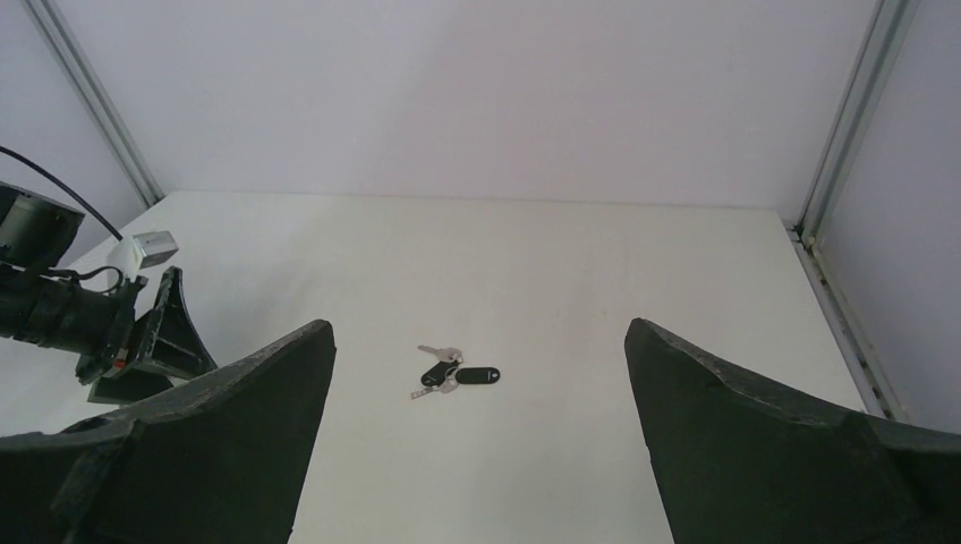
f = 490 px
quick check: the silver key @ column 449, row 356 left or right of the tool tip
Left

